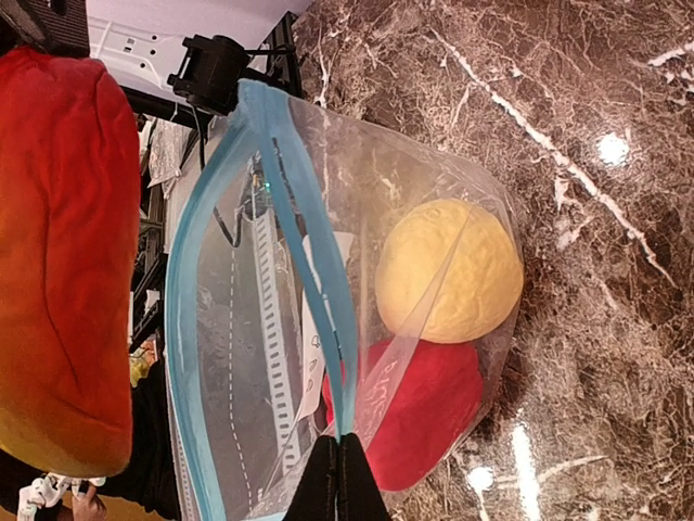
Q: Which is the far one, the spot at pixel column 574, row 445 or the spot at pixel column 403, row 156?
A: spot at pixel column 403, row 156
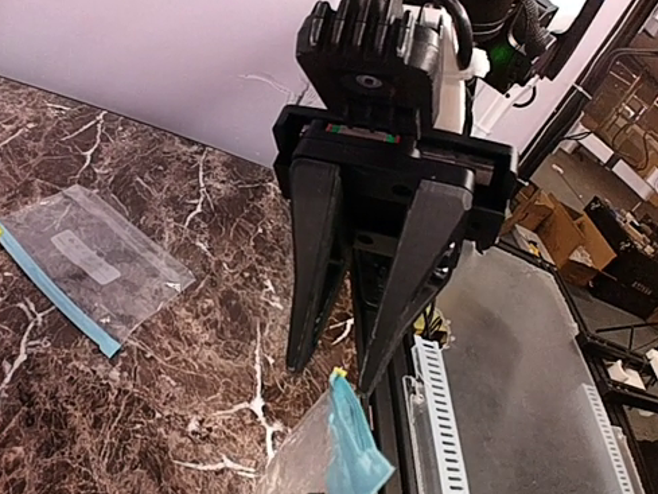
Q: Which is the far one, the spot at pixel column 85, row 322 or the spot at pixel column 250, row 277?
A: spot at pixel column 250, row 277
